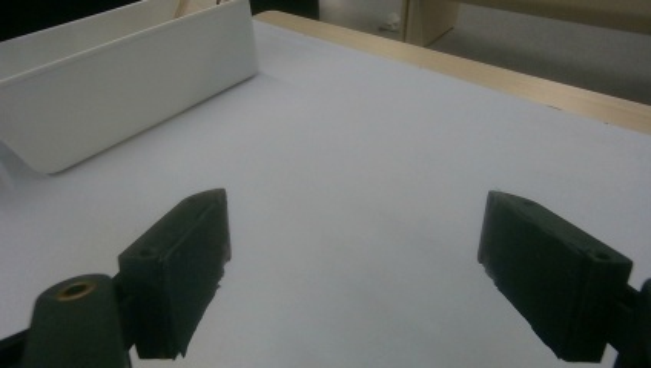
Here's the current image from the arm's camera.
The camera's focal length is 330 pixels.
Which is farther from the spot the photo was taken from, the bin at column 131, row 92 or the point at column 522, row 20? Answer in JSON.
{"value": "point at column 522, row 20"}

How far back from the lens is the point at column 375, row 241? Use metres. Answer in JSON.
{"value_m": 0.239}

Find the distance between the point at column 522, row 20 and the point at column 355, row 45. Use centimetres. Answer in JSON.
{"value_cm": 217.1}

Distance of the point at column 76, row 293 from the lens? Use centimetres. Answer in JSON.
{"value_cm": 6.1}

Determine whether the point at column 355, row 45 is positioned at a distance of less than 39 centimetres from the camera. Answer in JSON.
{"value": false}

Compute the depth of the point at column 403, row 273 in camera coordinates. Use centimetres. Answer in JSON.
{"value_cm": 21.9}

